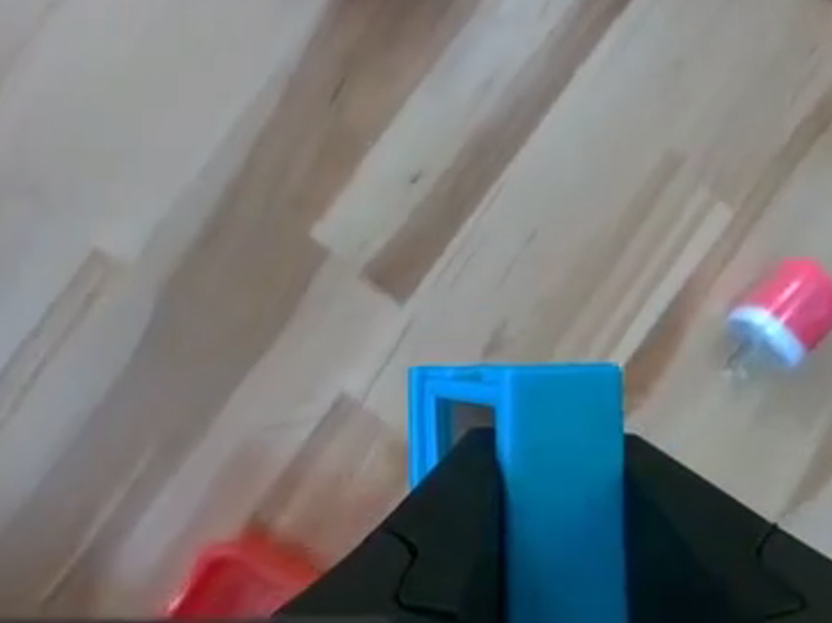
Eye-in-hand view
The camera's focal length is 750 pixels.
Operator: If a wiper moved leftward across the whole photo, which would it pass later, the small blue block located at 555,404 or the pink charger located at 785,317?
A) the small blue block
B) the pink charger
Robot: A)
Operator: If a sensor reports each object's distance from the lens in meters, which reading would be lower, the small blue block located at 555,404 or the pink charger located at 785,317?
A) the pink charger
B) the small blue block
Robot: B)
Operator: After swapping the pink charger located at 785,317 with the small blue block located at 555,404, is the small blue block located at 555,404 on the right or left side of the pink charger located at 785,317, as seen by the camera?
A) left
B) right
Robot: B)
